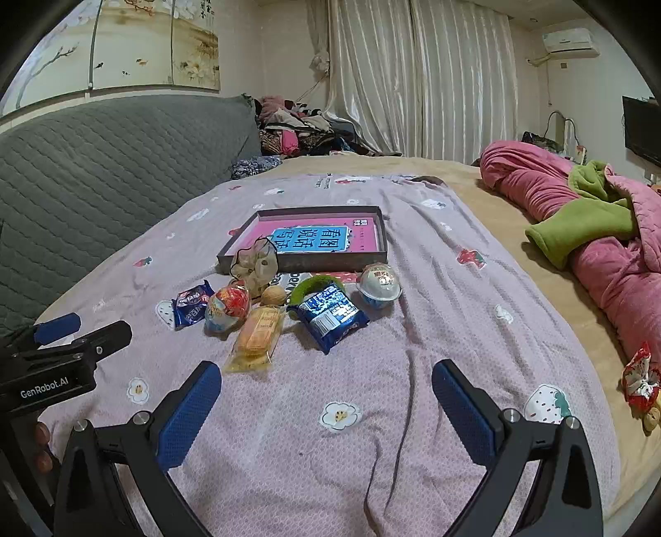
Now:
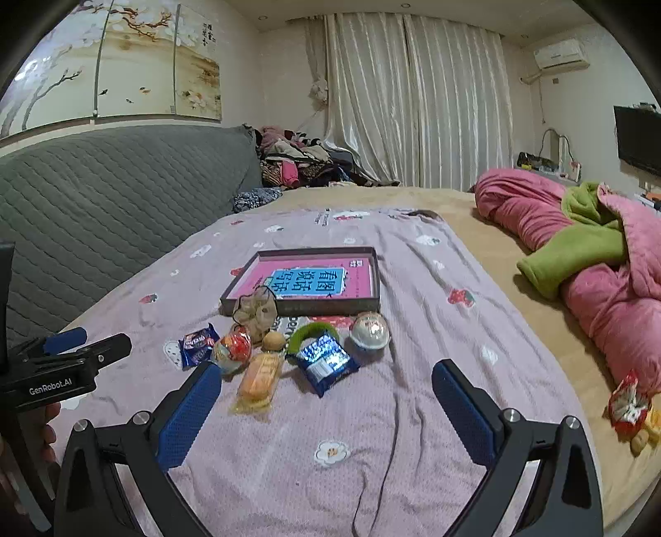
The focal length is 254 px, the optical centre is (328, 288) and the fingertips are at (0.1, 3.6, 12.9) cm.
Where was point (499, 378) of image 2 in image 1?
[517, 339]
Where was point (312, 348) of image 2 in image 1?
[316, 299]
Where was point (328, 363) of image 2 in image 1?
[334, 315]
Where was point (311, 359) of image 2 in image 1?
[315, 311]
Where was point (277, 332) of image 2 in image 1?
[278, 286]
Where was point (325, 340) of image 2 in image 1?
[331, 290]
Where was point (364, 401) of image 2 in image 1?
[375, 358]
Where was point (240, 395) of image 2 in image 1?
[236, 352]
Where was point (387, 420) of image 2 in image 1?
[401, 379]
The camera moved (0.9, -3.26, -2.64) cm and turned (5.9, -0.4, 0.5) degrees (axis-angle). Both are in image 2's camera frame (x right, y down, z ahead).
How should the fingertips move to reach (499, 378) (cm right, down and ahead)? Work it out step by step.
Same point in image 1: (517, 339)
Lens distortion: too large to triangulate
Estimated depth ≈ 25.8 cm
Right of the camera ≈ 22.2 cm
Down from the camera ≈ 11.6 cm
Offset = (right, down, depth) - fingertips = (22.2, 11.6, 25.8) - (0.1, 3.6, 12.9) = (22.1, 8.0, 12.9) cm
If I closed now, would that point be between the fingertips? no
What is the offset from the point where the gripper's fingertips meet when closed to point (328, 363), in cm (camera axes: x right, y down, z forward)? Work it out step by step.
Same point in image 1: (334, 315)
Lens distortion: too large to triangulate
Estimated depth ≈ 29.7 cm
Right of the camera ≈ 0.0 cm
Down from the camera ≈ 9.0 cm
Offset = (right, down, depth) - fingertips = (0.0, 9.0, 29.7) - (0.1, 3.6, 12.9) = (-0.1, 5.4, 16.8) cm
If I closed now, would that point be between the fingertips? no
